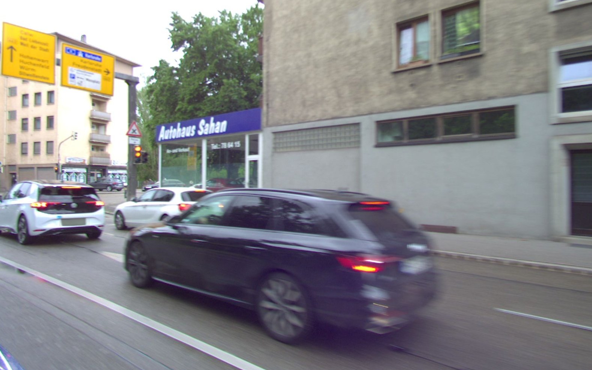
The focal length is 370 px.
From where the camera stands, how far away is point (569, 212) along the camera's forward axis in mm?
9129

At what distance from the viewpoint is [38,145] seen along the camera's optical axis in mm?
44756

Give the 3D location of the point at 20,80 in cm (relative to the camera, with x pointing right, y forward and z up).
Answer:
(-3366, 4586, 1242)

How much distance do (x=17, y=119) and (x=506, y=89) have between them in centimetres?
5386

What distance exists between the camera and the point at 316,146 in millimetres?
14047

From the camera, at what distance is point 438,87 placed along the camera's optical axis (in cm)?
1107

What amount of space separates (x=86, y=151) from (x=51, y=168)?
4389 millimetres

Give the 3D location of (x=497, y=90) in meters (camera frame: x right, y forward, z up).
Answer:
(5.49, 10.03, 2.49)

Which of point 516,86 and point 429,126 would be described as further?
point 429,126

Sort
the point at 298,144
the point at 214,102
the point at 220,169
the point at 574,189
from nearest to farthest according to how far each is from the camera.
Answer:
the point at 574,189 → the point at 298,144 → the point at 214,102 → the point at 220,169

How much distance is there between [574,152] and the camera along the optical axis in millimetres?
9268

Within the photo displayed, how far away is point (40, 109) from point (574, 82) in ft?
169

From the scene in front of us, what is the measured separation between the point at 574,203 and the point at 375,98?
619 centimetres

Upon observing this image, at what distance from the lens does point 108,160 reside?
1937 inches

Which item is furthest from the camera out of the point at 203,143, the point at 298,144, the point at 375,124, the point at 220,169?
the point at 220,169

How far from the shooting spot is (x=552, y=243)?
899 cm

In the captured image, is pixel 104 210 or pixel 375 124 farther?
pixel 375 124

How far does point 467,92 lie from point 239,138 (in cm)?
1102

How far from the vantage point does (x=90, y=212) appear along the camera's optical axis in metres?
9.53

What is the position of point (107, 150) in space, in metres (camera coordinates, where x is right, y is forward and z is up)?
(-24.81, 49.76, 4.50)

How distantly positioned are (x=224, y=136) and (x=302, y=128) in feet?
15.3

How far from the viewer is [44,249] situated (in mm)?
8523

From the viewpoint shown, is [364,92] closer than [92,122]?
Yes
